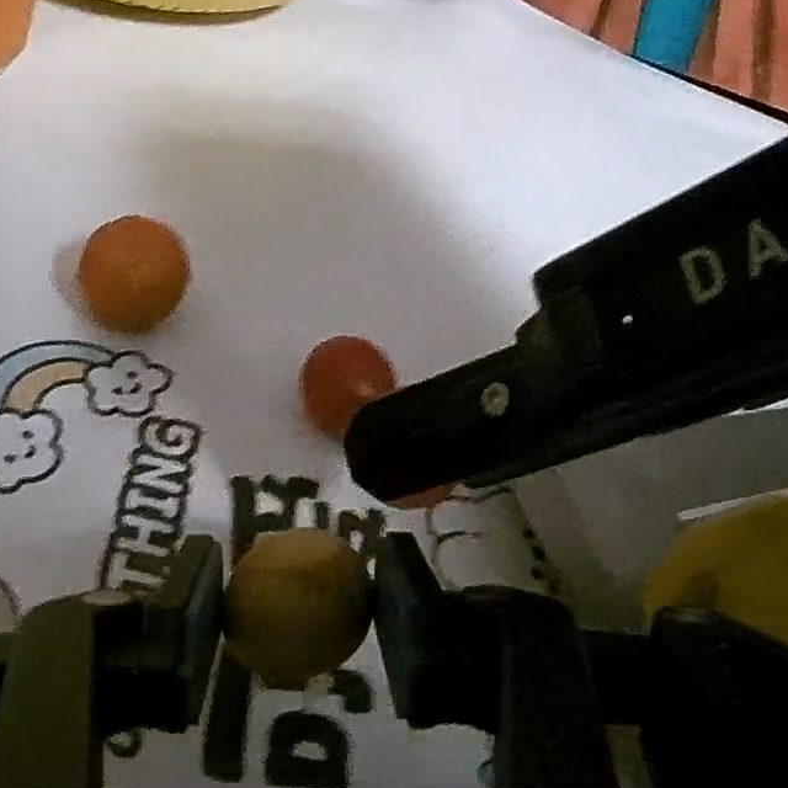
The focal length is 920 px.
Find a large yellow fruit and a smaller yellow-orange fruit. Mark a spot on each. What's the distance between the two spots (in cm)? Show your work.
Large yellow fruit: pixel (783, 569), depth ≈ 16.0 cm
Smaller yellow-orange fruit: pixel (134, 269), depth ≈ 23.0 cm
Offset in the image plane ≈ 15.3 cm
Depth offset = 23.0 - 16.0 = 7.0 cm
Distance = sqrt(offset in the image plane^2 + depth offset^2) = sqrt(15.3^2 + 7.0^2) = 16.8 cm
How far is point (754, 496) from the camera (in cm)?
24.4
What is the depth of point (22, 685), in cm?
8.2
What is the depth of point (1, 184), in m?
0.276
